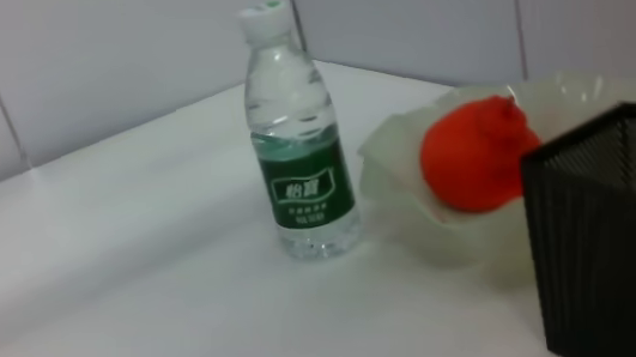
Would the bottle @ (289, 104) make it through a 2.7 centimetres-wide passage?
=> nope
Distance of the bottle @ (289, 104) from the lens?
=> The bottle @ (289, 104) sits about 0.469 metres away.
